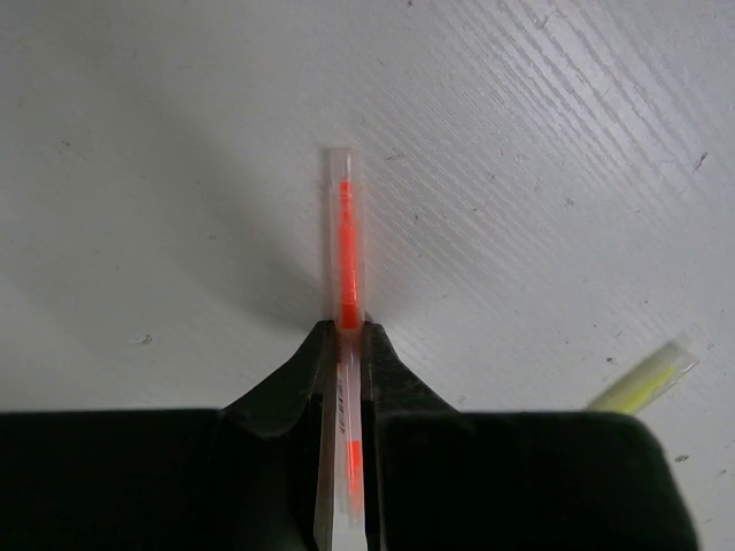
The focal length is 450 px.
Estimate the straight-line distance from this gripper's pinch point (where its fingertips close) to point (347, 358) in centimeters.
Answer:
1.2

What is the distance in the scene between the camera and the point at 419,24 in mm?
114

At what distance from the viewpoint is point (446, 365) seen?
0.530 ft

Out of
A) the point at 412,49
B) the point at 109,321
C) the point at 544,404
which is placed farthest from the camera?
the point at 544,404

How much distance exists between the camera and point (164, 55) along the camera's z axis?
113mm

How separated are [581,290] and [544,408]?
2.02 inches

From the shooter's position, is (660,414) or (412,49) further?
(660,414)

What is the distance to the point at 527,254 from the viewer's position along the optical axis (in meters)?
0.144

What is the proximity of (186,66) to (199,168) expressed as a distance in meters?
0.026

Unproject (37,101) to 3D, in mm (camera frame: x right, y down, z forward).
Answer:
(-87, -47, 116)

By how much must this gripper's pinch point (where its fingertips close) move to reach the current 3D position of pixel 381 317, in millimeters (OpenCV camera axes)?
(10, -4, 2)

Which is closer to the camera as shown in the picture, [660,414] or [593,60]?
[593,60]

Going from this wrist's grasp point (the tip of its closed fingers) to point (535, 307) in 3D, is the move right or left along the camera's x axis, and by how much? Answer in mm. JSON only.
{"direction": "right", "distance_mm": 62}

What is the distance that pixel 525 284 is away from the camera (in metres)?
0.149

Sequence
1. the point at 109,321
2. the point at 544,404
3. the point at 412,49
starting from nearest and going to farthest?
1. the point at 412,49
2. the point at 109,321
3. the point at 544,404

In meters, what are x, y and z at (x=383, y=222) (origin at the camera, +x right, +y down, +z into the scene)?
(0.004, -0.018, 0.136)

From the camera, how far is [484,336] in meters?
0.157

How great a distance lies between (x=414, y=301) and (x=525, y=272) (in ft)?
0.123

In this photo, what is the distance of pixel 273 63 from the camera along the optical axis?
4.54 inches

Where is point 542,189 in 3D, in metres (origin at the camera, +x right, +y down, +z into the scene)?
(0.052, -0.028, 0.135)

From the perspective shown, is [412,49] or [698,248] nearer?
[412,49]

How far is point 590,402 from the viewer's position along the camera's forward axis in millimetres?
174

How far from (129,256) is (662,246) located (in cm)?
16.9

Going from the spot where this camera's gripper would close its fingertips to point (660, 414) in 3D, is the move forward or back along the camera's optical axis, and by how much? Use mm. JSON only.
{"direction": "forward", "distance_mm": 30}

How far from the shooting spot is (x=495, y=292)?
0.490 ft

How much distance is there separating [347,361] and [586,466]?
127 millimetres

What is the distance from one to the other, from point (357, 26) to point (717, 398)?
0.628ft
